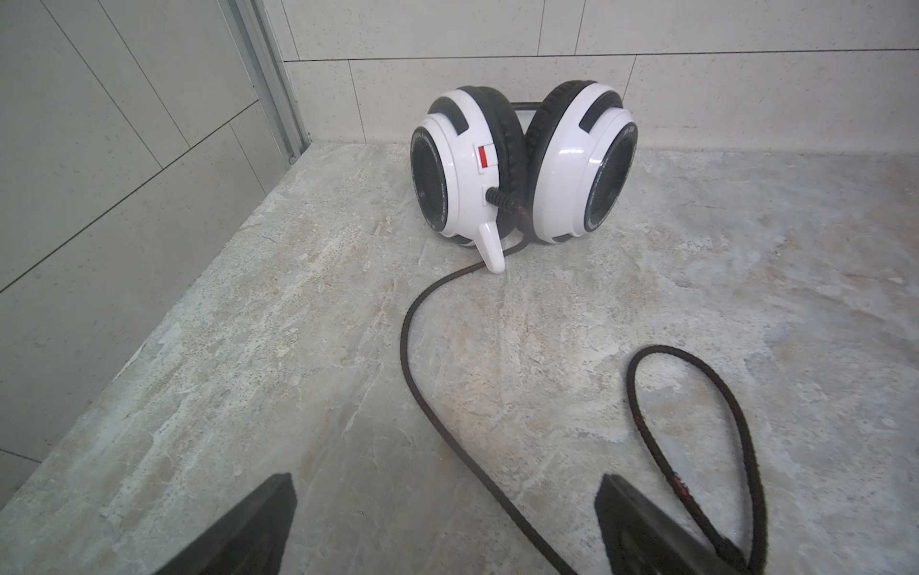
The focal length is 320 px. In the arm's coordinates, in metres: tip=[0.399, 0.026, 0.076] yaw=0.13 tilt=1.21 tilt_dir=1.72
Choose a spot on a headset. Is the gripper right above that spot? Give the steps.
Headset: at (483, 168)
Where the gripper would land: (450, 538)
Error right in the picture ≈ 0.028 m
Error up in the picture ≈ 0.165 m
Picture right, in the arm's axes = (cos(yaw), sin(yaw)) = (cos(0.13), sin(0.13)) = (0.992, 0.130)
Picture up, in the arm's axes = (-sin(yaw), cos(yaw)) = (-0.130, 0.992)
Move = error right · picture right + error up · picture up = 0.028 · (0.992, 0.130) + 0.165 · (-0.130, 0.992) = (0.006, 0.167) m
Target = tip + move = (0.399, 0.026) + (0.006, 0.167) = (0.405, 0.193) m
Distance to move = √(0.006² + 0.167²) = 0.167 m
Lined up (within 0.02 m)? 0.167 ≥ 0.02, so no
